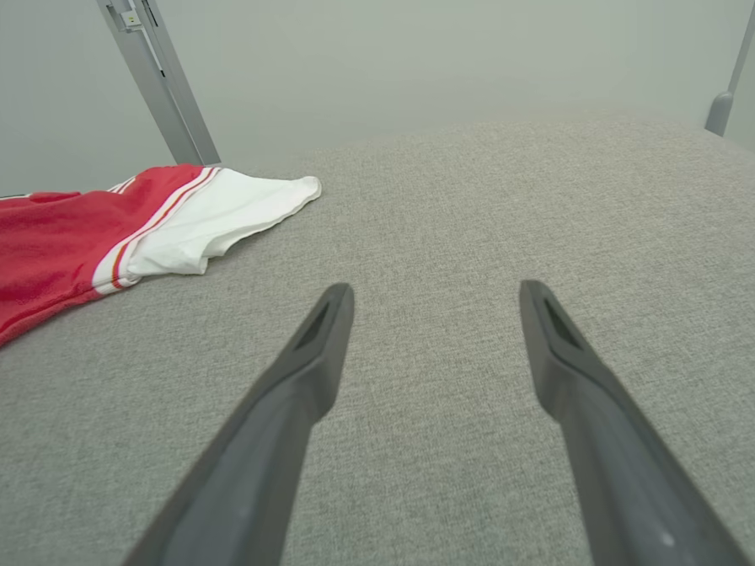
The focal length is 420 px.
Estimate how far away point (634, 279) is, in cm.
23.1
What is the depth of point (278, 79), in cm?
66.2
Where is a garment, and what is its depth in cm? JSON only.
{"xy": [47, 253], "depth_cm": 26.1}
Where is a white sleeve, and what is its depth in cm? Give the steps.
Pixel: (242, 205)
Edges: (129, 273), (274, 179)
Span in the image = √((274 − 129)² + (273 − 179)²) = 173 px
True span ≈ 13.0 cm
Distance = focal length × true span / span in the image = 420 × 13.0 / 173 = 31.6 cm
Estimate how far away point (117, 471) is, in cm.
17.0
